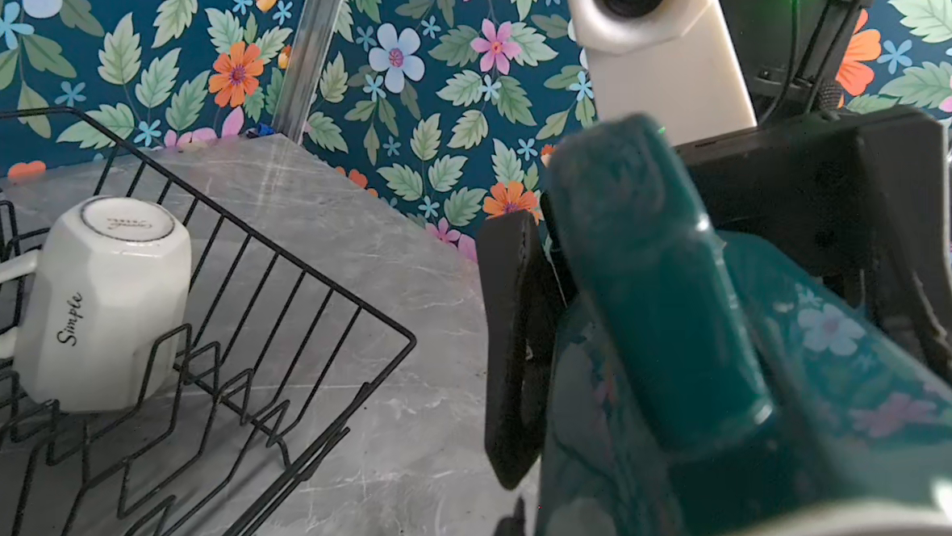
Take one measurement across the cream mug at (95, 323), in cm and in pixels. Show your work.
Actual size ≈ 10.1 cm
Edges: (44, 243), (140, 392)
Size in pixels = √((140 − 44)² + (392 − 243)²) = 177 px
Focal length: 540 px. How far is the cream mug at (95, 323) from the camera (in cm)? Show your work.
Distance from the camera = focal length × actual size / size in pixels = 540 × 10.1 / 177 = 30.8 cm
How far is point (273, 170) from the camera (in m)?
0.713
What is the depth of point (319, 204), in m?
0.702
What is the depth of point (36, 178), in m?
0.532
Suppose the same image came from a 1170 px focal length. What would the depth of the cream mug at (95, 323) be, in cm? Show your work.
Distance from the camera = focal length × actual size / size in pixels = 1170 × 10.1 / 177 = 66.8 cm
